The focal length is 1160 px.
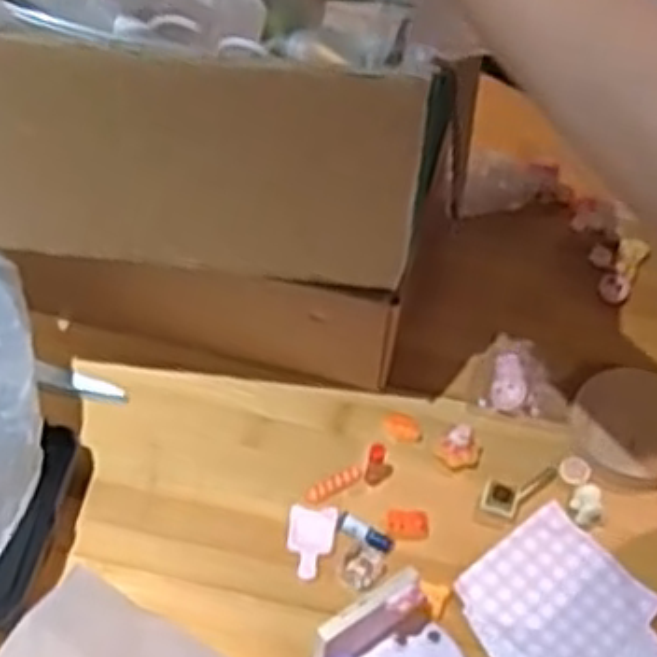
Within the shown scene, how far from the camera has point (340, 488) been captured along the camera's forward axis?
609mm

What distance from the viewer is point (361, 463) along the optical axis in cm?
61.3

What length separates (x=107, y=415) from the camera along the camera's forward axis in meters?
0.64

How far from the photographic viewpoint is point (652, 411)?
634 mm

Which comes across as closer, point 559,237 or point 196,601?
point 196,601

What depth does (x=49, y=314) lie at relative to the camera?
0.65 meters

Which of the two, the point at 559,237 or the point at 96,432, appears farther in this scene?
the point at 559,237

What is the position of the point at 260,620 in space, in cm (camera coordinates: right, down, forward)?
(-3.4, 14.5, 56.7)

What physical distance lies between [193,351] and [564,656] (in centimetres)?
26.7

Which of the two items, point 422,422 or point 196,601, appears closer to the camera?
point 196,601

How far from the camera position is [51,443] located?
22.81 inches

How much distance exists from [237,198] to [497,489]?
20.7cm

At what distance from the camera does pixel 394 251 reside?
51.7 cm

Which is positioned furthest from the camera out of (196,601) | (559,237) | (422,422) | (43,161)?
(559,237)

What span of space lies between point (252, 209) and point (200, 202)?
0.079 feet

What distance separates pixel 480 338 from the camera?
0.69 metres

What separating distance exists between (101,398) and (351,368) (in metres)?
0.14

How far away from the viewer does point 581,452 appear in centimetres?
62.4

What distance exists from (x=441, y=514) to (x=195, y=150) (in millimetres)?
233

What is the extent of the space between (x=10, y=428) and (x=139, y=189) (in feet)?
0.42

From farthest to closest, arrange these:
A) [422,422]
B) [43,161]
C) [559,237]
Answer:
1. [559,237]
2. [422,422]
3. [43,161]

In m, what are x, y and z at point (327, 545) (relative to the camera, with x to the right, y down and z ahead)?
(-0.001, 0.111, 0.587)

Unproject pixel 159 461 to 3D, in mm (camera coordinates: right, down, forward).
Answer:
(-91, 72, 621)
